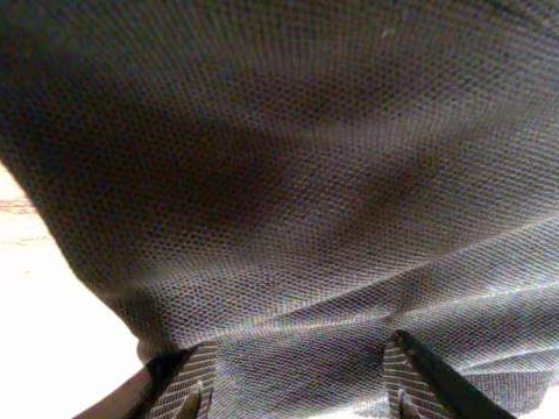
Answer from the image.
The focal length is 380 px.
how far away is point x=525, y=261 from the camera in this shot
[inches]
Roughly 3.1in.
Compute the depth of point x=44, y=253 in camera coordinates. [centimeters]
Looks like 6.8cm.
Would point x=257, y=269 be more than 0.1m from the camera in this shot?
No
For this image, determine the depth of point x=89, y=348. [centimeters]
Around 9.6cm.
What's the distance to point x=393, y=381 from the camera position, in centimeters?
Roughly 8.7cm from the viewpoint.
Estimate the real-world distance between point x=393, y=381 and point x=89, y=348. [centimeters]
Somewhere around 7.5cm.
